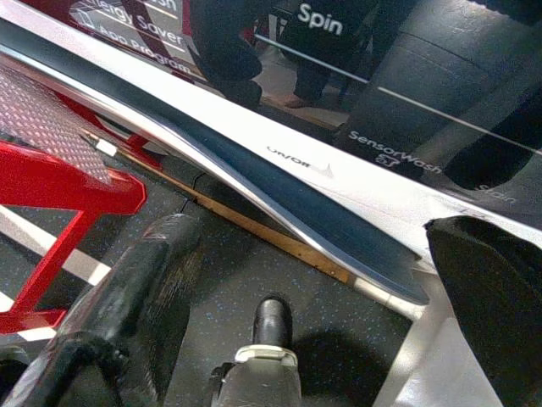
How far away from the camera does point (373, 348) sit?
2.022ft

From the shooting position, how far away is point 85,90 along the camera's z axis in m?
0.169

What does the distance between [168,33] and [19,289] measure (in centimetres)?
77.4

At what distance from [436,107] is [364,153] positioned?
0.029 metres

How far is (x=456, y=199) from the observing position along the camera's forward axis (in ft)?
0.367

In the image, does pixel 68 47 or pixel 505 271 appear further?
pixel 68 47

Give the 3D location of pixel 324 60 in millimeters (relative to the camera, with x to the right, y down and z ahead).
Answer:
(14, -36, 88)

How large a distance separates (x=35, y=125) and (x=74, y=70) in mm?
157

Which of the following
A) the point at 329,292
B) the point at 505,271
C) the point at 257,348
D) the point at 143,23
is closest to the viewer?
the point at 505,271

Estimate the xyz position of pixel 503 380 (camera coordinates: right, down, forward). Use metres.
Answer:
(0.048, 0.037, 0.071)

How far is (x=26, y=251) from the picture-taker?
0.683 m

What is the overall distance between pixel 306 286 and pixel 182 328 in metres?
0.575

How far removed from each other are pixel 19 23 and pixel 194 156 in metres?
0.091

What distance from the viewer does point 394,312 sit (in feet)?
2.033

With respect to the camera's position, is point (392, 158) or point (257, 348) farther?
point (257, 348)

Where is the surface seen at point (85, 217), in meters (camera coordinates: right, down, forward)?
(-0.307, 0.029, 0.566)

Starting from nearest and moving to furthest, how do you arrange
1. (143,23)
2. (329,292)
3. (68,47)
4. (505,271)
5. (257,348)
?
(505,271) → (143,23) → (68,47) → (257,348) → (329,292)

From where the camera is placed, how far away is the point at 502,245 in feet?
0.239

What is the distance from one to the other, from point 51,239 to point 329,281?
555mm

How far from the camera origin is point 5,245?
68.7 centimetres

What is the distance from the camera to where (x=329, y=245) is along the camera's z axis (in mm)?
169

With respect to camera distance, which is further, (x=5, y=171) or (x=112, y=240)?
(x=112, y=240)

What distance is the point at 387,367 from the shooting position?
611mm
